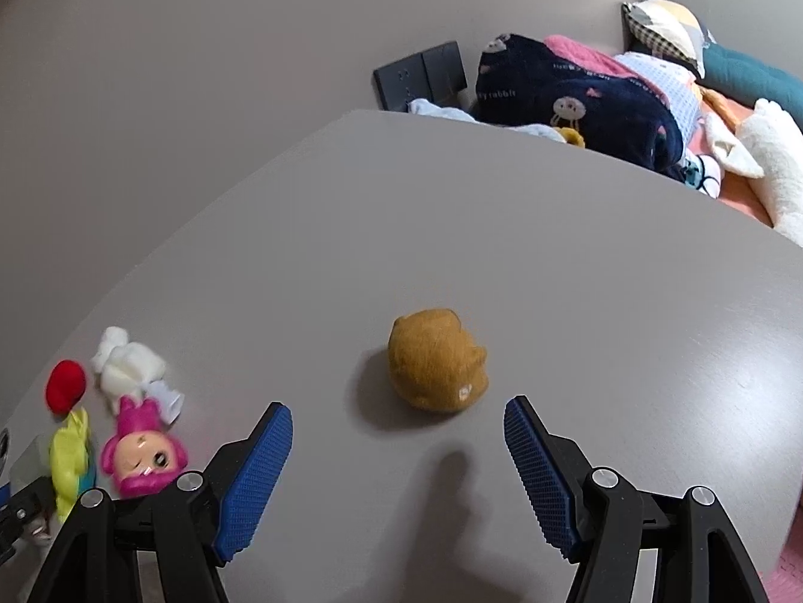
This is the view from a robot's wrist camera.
Q: How wide is the brown plush at (x=437, y=362) from the gripper's point of view?
1. 4 centimetres
2. 10 centimetres
3. 6 centimetres
4. 16 centimetres
A: 1. 4 centimetres
Q: Between the brown plush at (x=437, y=362) and the dark blanket at (x=566, y=89), which is further from where the shot was taken?
1. the brown plush
2. the dark blanket
A: 2. the dark blanket
Q: How far off is the brown plush at (x=437, y=362) from the dark blanket at (x=566, y=89)?
1. 44 centimetres
2. 62 centimetres
3. 88 centimetres
A: 1. 44 centimetres
